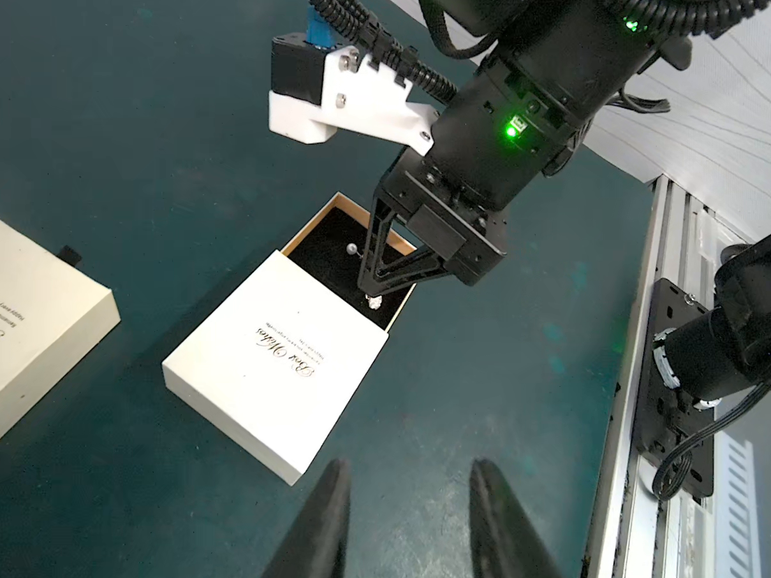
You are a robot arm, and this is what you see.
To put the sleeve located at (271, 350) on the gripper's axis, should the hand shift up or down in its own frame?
down

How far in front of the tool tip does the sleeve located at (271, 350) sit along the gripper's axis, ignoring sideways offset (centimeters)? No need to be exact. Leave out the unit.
13

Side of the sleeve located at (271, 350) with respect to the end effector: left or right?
left

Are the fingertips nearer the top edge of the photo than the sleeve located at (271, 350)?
no

